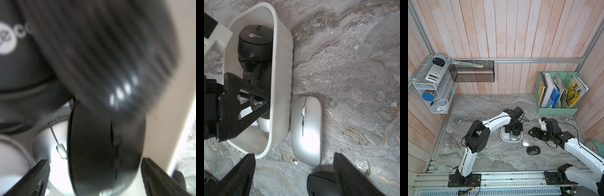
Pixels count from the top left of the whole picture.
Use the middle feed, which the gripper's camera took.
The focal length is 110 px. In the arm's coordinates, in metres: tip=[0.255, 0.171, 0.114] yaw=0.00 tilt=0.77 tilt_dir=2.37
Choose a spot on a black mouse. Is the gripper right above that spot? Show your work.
Black mouse: at (321, 183)
Spot straight below the gripper: (331, 132)
Error right in the picture ~ -0.010 m
Error up in the picture ~ -0.068 m
Picture right, in the arm's axes = (cos(yaw), sin(yaw)) = (cos(0.00), sin(0.00)) = (1.000, 0.000)
Picture up, in the arm's axes = (-sin(yaw), cos(yaw)) = (0.000, 1.000)
Move = error right * picture right + error up * picture up = -0.010 * (1.000, 0.000) + (-0.068) * (0.000, 1.000) = (-0.010, -0.068) m
Goal = tip + move = (0.255, 0.171) + (-0.010, -0.068) = (0.245, 0.103) m
Distance to move = sqrt((-0.010)**2 + (-0.068)**2) = 0.069 m
Lined up (within 0.02 m)? 0.069 >= 0.02, so no
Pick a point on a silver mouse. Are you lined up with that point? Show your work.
Silver mouse: at (306, 131)
Spot straight below the gripper: (331, 132)
Error right in the picture ~ -0.033 m
Error up in the picture ~ 0.002 m
Picture right, in the arm's axes = (cos(yaw), sin(yaw)) = (cos(0.00), sin(0.00)) = (1.000, 0.000)
Picture up, in the arm's axes = (-sin(yaw), cos(yaw)) = (0.000, 1.000)
Move = error right * picture right + error up * picture up = -0.033 * (1.000, 0.000) + 0.002 * (0.000, 1.000) = (-0.033, 0.002) m
Goal = tip + move = (0.255, 0.171) + (-0.033, 0.002) = (0.222, 0.173) m
Distance to move = sqrt((-0.033)**2 + 0.002**2) = 0.033 m
Lined up (within 0.02 m)? 0.033 >= 0.02, so no
